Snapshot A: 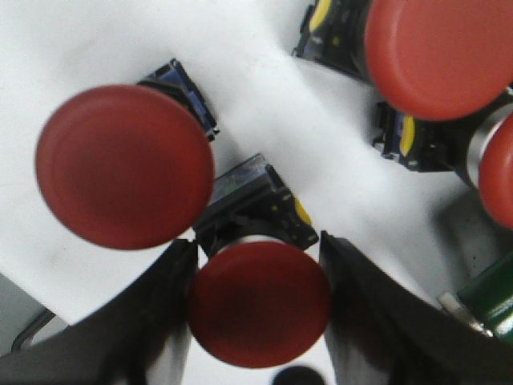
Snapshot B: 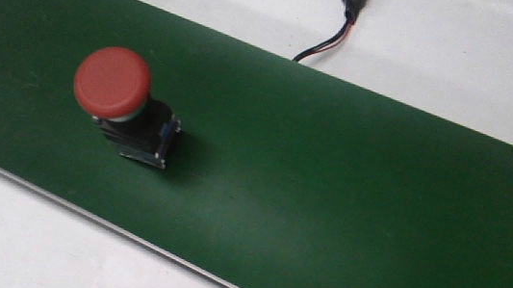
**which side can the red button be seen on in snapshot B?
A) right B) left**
B) left

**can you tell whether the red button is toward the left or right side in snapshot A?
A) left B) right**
A) left

